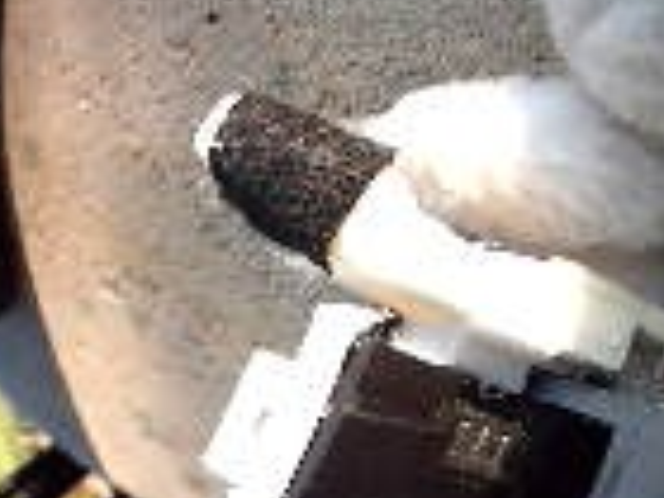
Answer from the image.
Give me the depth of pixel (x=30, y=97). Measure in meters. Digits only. 0.131
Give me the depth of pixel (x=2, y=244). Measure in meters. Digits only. 0.158
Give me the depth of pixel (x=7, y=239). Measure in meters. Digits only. 0.162
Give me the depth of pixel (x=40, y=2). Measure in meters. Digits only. 0.115
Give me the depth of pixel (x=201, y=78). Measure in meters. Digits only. 0.111
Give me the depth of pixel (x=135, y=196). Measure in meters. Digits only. 0.132
